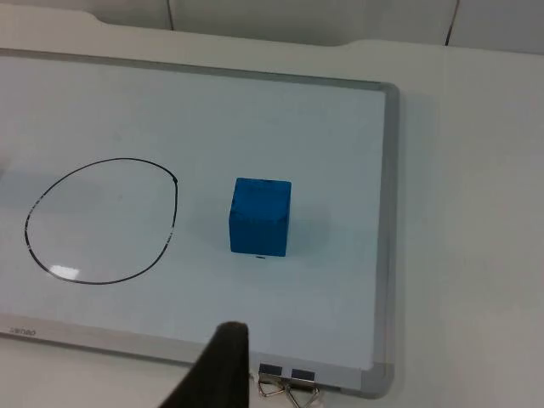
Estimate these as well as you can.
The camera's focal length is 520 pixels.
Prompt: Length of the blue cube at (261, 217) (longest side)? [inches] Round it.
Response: ~3in.

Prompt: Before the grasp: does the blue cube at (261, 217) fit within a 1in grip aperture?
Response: No.

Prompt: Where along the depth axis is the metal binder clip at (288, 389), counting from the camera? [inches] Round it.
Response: ~15in.

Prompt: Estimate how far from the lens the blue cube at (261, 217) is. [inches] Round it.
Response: ~17in.

